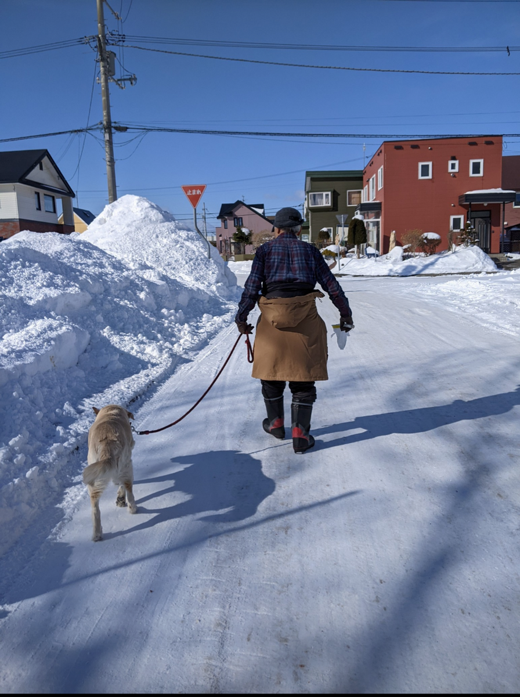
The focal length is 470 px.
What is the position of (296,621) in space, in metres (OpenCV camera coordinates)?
(0.16, 1.24, 2.15)

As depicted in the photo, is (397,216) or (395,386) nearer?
(395,386)

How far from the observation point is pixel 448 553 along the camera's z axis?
8.43 feet

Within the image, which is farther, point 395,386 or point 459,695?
point 395,386

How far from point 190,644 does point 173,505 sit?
1.17 metres

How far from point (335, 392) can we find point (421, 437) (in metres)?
1.42

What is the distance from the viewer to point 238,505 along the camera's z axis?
3131mm

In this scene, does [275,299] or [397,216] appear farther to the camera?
[397,216]

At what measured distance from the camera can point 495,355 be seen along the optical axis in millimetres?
6672

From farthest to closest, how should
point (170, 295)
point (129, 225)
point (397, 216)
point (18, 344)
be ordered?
point (397, 216) > point (129, 225) > point (170, 295) > point (18, 344)

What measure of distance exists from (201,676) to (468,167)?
35.5 meters

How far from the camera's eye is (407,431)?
4234 millimetres

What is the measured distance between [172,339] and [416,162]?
95.2 ft

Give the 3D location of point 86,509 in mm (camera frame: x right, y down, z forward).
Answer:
(-1154, 1070, 3146)

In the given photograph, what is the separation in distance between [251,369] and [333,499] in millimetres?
3481

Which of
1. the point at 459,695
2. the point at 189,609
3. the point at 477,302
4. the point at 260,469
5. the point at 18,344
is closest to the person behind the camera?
the point at 459,695

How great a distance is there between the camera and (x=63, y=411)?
451 cm

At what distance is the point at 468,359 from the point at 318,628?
5247 millimetres

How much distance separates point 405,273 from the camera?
77.8 ft

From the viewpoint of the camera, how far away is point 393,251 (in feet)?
94.9

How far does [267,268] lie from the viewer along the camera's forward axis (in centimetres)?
386

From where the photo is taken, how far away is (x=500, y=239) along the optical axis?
32.7 metres

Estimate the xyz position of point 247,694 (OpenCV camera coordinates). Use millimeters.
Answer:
(-48, 1326, 1817)
